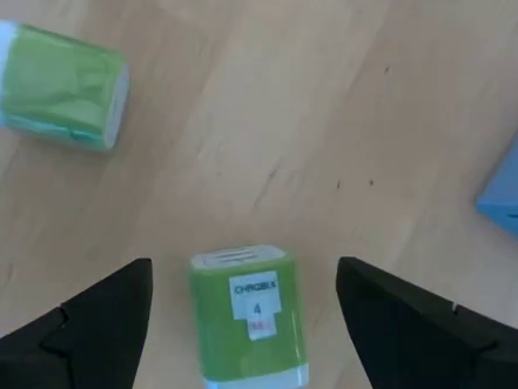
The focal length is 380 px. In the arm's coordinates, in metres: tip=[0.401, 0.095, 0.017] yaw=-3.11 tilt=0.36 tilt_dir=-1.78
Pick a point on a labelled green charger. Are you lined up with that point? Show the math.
Labelled green charger: pixel (248, 323)
Going straight down, the gripper lands at: (250, 273)
Offset right in the picture: about 0.000 m
Offset up in the picture: about -0.015 m
Picture right, in the arm's axes = (cos(yaw), sin(yaw)) = (cos(-3.11), sin(-3.11)) = (-1.000, -0.032)
Picture up, in the arm's axes = (-sin(yaw), cos(yaw)) = (0.032, -1.000)
Move = offset right * picture right + offset up * picture up = 0.000 * (-1.000, -0.032) + (-0.015) * (0.032, -1.000) = (0.000, 0.015) m
New position = tip + move = (0.401, 0.095) + (0.000, 0.015) = (0.401, 0.110) m
Distance to move = sqrt(0.000^2 + 0.015^2) = 0.015 m
Lined up (within 0.02 m)? 0.015 < 0.02, so yes
